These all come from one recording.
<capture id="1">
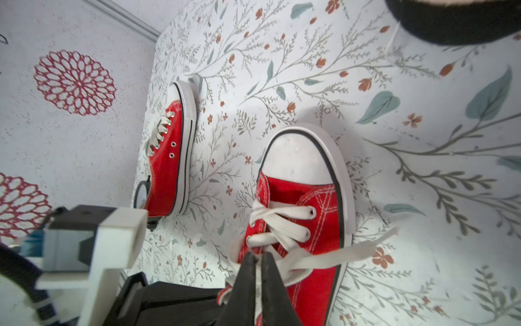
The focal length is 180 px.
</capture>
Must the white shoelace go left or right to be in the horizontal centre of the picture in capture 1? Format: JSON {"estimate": "right"}
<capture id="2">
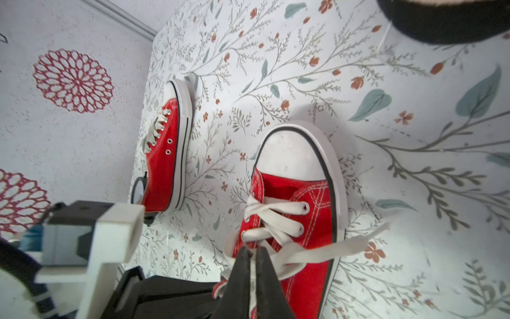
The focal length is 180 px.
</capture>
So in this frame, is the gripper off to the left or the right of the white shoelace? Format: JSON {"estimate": "right"}
